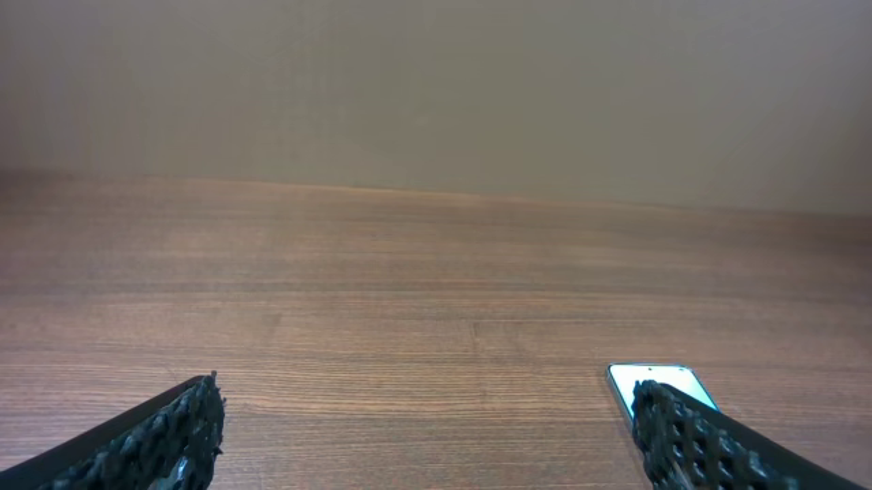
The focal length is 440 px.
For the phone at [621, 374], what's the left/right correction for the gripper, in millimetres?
144 to the right

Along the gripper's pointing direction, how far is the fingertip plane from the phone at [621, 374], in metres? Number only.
0.192

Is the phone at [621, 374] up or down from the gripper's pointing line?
down

